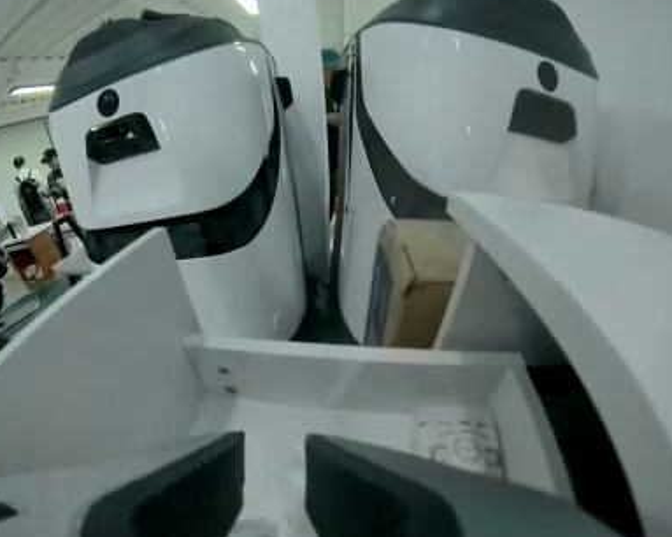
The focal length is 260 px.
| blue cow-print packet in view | No |
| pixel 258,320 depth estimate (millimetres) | 617 |
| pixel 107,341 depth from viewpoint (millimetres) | 122 |
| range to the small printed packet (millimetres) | 166 |
